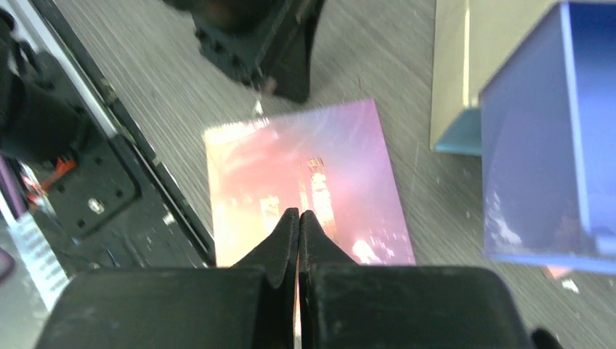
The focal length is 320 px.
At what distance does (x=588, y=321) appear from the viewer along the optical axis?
0.217 meters

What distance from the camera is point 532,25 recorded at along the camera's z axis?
0.405 ft

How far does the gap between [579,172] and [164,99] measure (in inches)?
12.07

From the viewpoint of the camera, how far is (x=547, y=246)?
107 mm

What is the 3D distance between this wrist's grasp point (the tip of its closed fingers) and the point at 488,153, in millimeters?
103

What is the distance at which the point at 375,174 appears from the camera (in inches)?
9.79

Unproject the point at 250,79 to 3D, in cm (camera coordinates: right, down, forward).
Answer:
(-3.2, -5.8, 18.6)

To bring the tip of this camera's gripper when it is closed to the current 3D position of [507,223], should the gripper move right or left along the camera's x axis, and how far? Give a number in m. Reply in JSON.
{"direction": "right", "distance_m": 0.091}

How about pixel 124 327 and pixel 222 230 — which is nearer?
pixel 124 327

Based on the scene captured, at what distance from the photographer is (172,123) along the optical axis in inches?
11.47

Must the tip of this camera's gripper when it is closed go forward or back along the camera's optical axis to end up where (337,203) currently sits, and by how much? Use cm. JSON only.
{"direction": "forward", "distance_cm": 9.7}

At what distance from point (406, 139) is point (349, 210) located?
0.259ft

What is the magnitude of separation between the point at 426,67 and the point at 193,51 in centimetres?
22.2

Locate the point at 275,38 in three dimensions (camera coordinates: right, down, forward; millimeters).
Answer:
(-16, -78, 174)

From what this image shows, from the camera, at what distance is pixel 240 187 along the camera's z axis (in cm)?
25.9

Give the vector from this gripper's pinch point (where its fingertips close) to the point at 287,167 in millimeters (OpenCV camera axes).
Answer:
(-11, -27, 108)

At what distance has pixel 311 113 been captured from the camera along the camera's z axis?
26.7 centimetres

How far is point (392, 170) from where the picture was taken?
258mm

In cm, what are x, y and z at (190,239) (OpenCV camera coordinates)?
(-9.5, 5.1, 26.3)

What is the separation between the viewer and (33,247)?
27.2 centimetres

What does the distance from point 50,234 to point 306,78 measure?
0.259 metres

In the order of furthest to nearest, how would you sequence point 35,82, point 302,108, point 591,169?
point 35,82, point 302,108, point 591,169

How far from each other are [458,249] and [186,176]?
0.761ft

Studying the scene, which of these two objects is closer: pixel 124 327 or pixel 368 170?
pixel 124 327

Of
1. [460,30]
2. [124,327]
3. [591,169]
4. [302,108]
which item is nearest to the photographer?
[124,327]

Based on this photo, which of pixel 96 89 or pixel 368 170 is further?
pixel 96 89

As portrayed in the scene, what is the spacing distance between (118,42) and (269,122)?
194 millimetres
